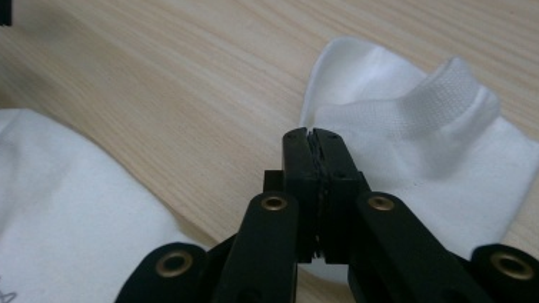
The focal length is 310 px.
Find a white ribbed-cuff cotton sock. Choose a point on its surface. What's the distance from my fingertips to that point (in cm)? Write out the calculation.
Where the fingertips would meet: pixel (307, 152), depth ≈ 11.2 cm
White ribbed-cuff cotton sock: pixel (415, 140), depth ≈ 11.7 cm
Ahead = object depth - fingertip depth = 11.7 - 11.2 = 0.5 cm
Right of the fingertips ≈ 4.1 cm
Down from the fingertips ≈ -0.4 cm
Total distance = √(ahead² + right² + down²) = √(0.5² + 4.1² + (-0.4)²) = 4.1 cm
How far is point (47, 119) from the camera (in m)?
0.141
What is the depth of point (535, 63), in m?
0.153
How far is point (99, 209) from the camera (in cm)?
12.5
